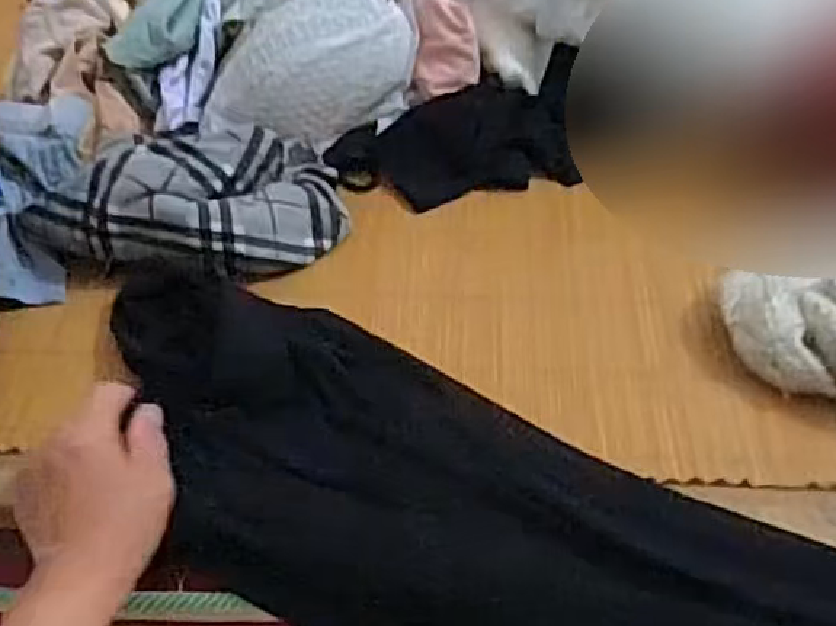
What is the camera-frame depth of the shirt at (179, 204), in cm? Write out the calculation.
Edge pixels: (15, 214), (348, 214)
Physical size across the line of sight ≈ 23.8 cm
Apparent size = 348 − 15 = 333 px
Focal length ≈ 890 px
Depth = focal length × physical size / apparent size = 890 × 23.8 / 333 = 63.6 cm
